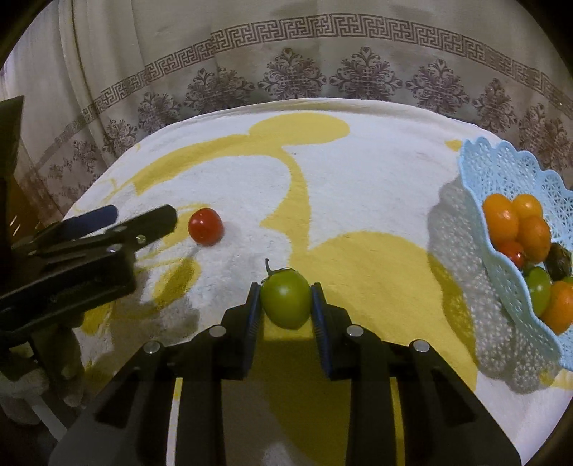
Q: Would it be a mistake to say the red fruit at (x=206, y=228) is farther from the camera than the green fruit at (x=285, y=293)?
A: no
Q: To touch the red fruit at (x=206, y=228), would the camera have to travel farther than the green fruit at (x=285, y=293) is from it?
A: yes
